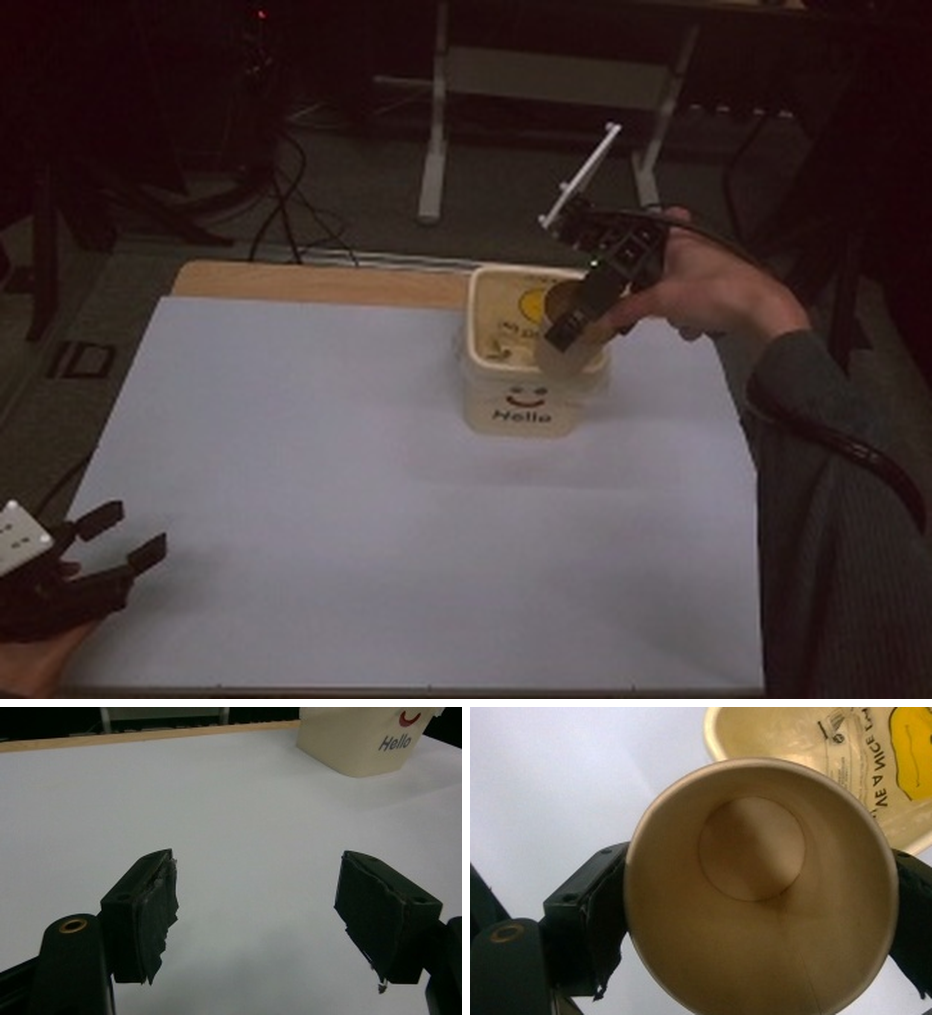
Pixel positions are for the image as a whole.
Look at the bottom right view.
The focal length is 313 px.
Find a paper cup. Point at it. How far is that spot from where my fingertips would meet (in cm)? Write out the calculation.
Where the fingertips would meet: at (742, 864), depth: about 11.2 cm
Paper cup: at (759, 891), depth: about 16.4 cm
Forward = object depth - fingertip depth = 16.4 - 11.2 = 5.2 cm
Right of the fingertips: about 1.3 cm
Down from the fingertips: about 1.7 cm
Distance = sqrt(forward^2 + right^2 + down^2) = sqrt(5.2^2 + 1.3^2 + 1.7^2) = 5.6 cm
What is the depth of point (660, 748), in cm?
34.5
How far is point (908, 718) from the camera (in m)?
0.247
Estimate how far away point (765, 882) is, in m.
0.163
